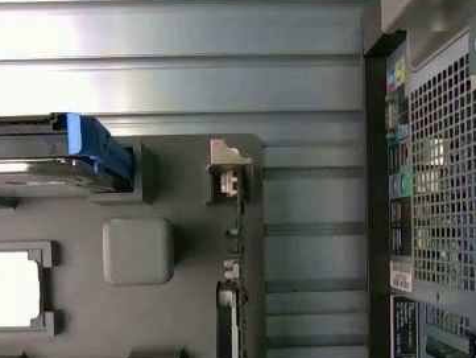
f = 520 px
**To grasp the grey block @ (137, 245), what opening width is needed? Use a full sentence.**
The breadth of the grey block @ (137, 245) is about 2.9 cm.

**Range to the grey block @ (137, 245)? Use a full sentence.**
The grey block @ (137, 245) lies at roughly 22.0 cm from the camera.

